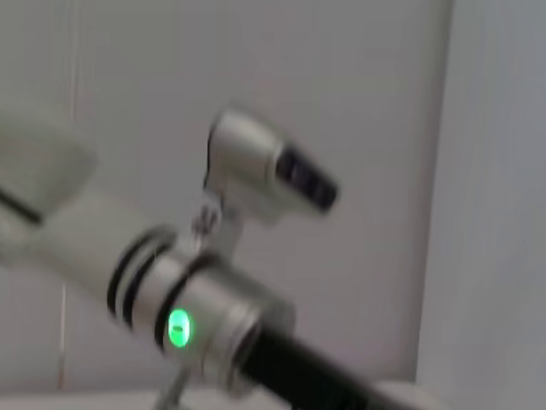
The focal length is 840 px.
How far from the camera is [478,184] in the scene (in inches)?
29.98

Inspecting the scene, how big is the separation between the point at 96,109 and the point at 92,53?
0.152ft

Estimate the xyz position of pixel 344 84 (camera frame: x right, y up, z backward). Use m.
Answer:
(0.068, 0.114, -0.797)

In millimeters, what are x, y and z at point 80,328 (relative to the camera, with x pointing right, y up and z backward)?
(-171, -110, -763)

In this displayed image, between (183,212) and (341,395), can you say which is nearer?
(341,395)

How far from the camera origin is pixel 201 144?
769 millimetres

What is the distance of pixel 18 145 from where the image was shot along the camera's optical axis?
45.5cm

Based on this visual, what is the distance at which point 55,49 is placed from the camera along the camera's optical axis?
28.51 inches

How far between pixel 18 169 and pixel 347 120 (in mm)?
408

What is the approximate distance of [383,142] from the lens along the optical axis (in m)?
0.816

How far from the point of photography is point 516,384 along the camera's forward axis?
2.314ft

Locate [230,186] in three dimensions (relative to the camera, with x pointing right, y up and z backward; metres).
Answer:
(-0.025, 0.011, -0.504)

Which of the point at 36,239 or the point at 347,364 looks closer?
the point at 36,239

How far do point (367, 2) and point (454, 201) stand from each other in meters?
0.204

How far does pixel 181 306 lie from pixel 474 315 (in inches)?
16.04

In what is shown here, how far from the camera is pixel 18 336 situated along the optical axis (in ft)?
2.458

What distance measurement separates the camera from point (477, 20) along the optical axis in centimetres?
77.2

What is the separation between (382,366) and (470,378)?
10.8 centimetres

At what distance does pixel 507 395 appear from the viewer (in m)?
0.715

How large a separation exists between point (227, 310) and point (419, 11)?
1.570ft

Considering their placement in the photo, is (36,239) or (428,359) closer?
(36,239)
